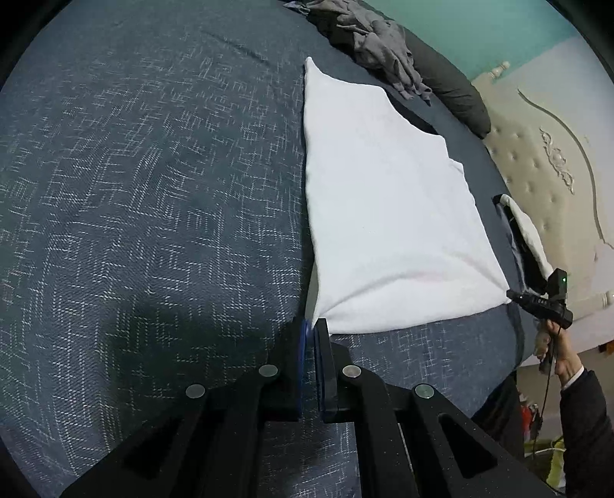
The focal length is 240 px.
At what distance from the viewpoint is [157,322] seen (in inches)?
3.73

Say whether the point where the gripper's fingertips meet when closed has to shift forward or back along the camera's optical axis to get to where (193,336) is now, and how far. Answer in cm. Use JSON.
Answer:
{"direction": "back", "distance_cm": 2.8}

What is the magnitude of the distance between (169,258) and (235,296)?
4.0cm

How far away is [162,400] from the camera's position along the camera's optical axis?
8.3 centimetres

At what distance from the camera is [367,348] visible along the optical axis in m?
0.157

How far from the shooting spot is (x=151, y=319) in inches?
3.68

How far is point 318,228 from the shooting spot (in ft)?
0.546

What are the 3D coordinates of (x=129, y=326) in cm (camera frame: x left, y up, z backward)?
(8.6, -3.1, -8.6)

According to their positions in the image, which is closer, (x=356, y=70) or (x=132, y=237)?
(x=132, y=237)

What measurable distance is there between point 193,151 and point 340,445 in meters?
0.217

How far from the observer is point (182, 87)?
0.135 meters

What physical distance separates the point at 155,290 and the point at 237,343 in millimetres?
50

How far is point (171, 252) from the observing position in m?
0.108

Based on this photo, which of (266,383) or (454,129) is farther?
(454,129)

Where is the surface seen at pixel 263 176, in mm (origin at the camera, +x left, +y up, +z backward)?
(31, 58, -153)

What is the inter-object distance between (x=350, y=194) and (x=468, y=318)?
0.222 metres

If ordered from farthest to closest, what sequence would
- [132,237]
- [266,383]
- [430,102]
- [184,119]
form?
[430,102] > [184,119] > [132,237] > [266,383]

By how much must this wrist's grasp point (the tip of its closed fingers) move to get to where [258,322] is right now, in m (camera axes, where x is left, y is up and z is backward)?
(0.027, 0.002, 0.008)

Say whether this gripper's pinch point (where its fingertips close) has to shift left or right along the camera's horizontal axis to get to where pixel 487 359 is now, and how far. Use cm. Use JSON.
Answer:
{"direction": "right", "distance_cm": 27.4}

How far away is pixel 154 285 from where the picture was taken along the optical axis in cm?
9.9

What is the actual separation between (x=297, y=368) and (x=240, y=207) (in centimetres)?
9.7

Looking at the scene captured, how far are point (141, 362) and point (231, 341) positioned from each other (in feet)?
0.163

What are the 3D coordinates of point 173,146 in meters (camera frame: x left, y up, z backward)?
(0.087, 0.074, -0.121)

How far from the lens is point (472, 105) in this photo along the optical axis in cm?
68.4

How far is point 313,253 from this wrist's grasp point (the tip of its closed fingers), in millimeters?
49

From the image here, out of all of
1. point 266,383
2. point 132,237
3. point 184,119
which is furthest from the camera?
point 184,119

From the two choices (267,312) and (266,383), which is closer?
(266,383)
